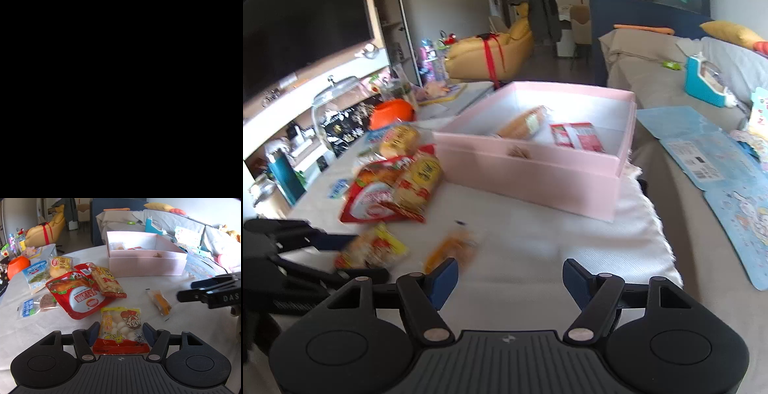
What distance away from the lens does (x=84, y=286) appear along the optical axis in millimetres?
196

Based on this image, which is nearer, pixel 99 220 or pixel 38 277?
pixel 38 277

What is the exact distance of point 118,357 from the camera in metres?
0.061

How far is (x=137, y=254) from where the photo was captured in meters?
0.224

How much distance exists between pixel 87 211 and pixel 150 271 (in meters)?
2.927

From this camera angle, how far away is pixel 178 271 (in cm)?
26.9

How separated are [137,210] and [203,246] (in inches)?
52.86

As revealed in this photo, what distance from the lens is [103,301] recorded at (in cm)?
19.3

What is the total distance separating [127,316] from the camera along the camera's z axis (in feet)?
0.534

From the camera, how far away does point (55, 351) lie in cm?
5.9

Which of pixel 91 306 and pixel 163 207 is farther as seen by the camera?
pixel 163 207

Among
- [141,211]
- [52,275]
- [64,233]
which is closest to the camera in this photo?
[52,275]

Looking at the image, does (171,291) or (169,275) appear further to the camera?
(169,275)

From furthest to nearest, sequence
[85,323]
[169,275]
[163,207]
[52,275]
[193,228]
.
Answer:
[163,207] → [193,228] → [169,275] → [52,275] → [85,323]

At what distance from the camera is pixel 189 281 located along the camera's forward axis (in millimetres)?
262

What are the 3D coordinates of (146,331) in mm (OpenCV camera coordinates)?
(27, 37, 114)

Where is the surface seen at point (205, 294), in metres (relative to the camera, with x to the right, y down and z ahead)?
(0.111, -0.004, 0.119)

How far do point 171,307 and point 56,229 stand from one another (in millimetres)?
1862

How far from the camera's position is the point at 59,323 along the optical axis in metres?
0.163

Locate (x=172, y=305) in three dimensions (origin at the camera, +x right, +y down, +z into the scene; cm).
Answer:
(9.8, 1.6, 20.1)

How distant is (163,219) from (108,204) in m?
0.910

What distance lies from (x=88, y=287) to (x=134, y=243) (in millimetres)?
285

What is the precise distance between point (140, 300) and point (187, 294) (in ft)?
0.287
